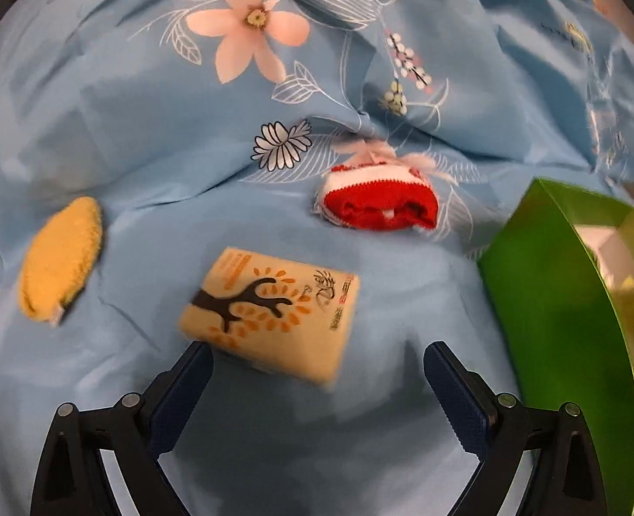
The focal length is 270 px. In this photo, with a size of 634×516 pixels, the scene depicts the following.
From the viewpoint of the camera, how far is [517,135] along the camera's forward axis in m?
0.217

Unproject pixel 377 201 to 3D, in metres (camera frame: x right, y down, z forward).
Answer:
(0.034, -0.032, 0.145)

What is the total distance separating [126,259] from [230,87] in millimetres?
145

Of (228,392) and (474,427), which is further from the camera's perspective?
(228,392)

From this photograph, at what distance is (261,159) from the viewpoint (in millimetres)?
201

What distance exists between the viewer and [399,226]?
0.153m

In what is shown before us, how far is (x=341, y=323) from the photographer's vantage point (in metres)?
0.107

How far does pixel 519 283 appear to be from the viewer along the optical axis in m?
0.108

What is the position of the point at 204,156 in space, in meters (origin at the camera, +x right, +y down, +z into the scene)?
(-0.090, -0.081, 0.190)

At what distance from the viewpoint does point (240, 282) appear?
119mm

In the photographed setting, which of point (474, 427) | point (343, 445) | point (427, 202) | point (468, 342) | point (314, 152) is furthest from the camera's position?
point (314, 152)

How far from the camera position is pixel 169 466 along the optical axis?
0.280 feet

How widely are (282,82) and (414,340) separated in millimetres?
179

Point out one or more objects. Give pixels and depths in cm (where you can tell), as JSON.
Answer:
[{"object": "sheet", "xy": [146, 143], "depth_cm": 17.1}, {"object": "green open box", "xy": [552, 309]}]

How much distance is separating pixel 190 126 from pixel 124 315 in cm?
14.3

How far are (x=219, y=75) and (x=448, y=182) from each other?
18.7cm

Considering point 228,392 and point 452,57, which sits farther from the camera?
point 452,57

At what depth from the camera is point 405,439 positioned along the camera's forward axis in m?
0.096
